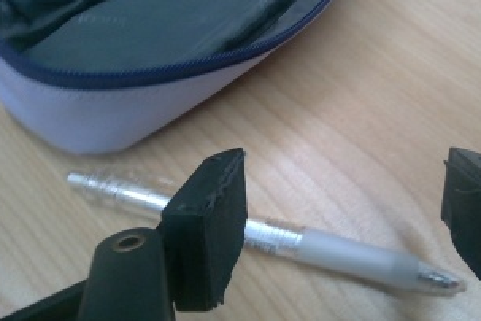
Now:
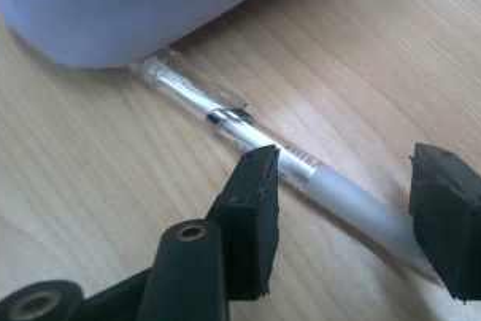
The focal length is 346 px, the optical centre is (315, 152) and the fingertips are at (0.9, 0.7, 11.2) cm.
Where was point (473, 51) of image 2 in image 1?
[438, 99]
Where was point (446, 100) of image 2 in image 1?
[418, 148]
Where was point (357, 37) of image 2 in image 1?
[332, 93]
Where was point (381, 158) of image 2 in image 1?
[362, 209]
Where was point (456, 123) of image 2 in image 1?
[428, 169]
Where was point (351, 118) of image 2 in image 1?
[331, 171]
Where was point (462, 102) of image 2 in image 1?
[432, 148]
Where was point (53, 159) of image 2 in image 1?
[51, 235]
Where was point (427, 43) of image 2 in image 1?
[396, 95]
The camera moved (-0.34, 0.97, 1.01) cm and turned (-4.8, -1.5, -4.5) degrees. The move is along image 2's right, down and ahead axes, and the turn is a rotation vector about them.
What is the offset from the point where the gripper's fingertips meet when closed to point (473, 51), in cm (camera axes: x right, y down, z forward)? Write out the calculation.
Match in image 1: (438, 99)
Lens distortion: small
Without the rotation = (438, 99) rotated by (4.8, 1.5, 4.5) degrees = (455, 79)
Shift in y = 79 - 51 = 28 px
Pixels from centre = 79 - 152 = -73 px
Depth = (focal length × move down - pixels from centre × move ahead) / shift = (346 × 0.97 - (-73) × 1.01) / 28 = (335.62 - (-73.73)) / 28 = 409.35 / 28 = 14.6 cm
Right of the camera = (x - centre x) × depth / focal length = (473 - 315) × 14.6 / 346 = 6.7 cm
Down from the camera = (y - centre y) × depth / focal length = (51 - 152) × 14.6 / 346 = -4.3 cm
Offset = (right, down, depth) - fingertips = (6.7, -4.3, 14.6) - (0.9, 0.7, 11.2) = (5.8, -5.0, 3.4) cm
Between the fingers? no
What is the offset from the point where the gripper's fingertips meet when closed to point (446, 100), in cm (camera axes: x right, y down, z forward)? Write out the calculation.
Match in image 1: (418, 148)
Lens distortion: small
Without the rotation = (418, 148) rotated by (4.8, 1.5, 4.5) degrees = (429, 127)
Shift in y = 127 - 100 = 27 px
Pixels from centre = 127 - 152 = -25 px
Depth = (focal length × move down - pixels from centre × move ahead) / shift = (346 × 0.97 - (-25) × 1.01) / 27 = (335.62 - (-25.25)) / 27 = 360.87 / 27 = 13.4 cm
Right of the camera = (x - centre x) × depth / focal length = (446 - 315) × 13.4 / 346 = 5.1 cm
Down from the camera = (y - centre y) × depth / focal length = (100 - 152) × 13.4 / 346 = -2.0 cm
Offset = (right, down, depth) - fingertips = (5.1, -2.0, 13.4) - (0.9, 0.7, 11.2) = (4.2, -2.7, 2.2) cm
Between the fingers? no
